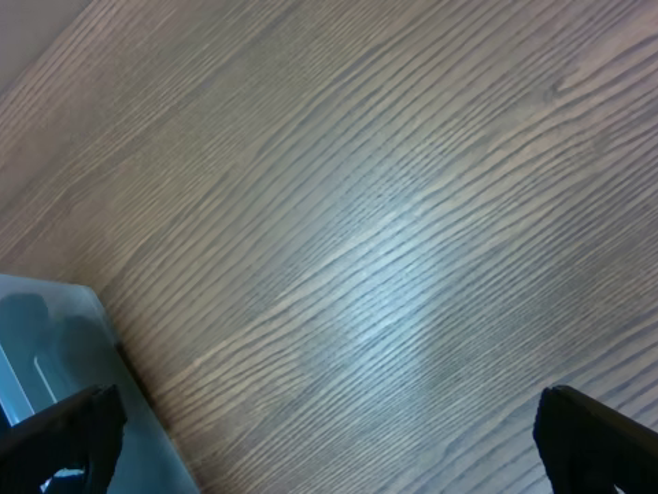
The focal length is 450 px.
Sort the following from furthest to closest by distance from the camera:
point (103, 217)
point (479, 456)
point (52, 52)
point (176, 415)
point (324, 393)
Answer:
1. point (52, 52)
2. point (103, 217)
3. point (176, 415)
4. point (324, 393)
5. point (479, 456)

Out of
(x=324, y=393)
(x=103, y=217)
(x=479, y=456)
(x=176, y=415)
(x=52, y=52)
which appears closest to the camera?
(x=479, y=456)

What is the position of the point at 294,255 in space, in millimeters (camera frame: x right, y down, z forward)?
(-29, 7, 376)

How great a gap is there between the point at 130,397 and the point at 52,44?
1.259ft

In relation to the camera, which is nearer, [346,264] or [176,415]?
[346,264]

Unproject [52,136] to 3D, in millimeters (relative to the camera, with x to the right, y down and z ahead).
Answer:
(-290, -116, 463)

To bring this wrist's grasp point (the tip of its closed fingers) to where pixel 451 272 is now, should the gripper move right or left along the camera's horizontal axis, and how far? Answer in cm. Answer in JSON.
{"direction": "right", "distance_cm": 9.4}

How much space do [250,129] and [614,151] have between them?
0.291 m

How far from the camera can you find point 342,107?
37.7 centimetres

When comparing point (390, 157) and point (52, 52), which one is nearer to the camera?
point (390, 157)

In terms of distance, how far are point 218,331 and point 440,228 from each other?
20.7cm

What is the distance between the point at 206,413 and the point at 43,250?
0.797 feet

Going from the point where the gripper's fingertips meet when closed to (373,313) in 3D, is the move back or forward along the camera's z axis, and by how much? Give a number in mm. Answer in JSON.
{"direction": "forward", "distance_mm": 258}

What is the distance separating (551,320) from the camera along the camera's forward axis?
31.7cm

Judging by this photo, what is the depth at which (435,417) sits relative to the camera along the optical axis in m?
0.333

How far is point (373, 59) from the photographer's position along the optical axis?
37.4 centimetres

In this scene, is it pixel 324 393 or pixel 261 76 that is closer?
pixel 324 393

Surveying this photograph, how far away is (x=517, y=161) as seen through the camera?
1.097ft

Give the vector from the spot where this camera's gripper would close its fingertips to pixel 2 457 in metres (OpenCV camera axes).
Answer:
(-0.046, -0.005, -0.032)

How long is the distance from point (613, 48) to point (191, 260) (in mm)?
378

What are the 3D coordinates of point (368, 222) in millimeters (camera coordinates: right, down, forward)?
(32, -20, 361)

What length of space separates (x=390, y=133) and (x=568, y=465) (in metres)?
0.311

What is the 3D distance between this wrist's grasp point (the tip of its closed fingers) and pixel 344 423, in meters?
0.277

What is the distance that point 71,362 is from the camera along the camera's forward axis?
1.128 ft

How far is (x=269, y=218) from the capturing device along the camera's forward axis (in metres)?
0.386

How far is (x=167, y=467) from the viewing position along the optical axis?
14.39 inches

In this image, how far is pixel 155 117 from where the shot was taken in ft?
1.408
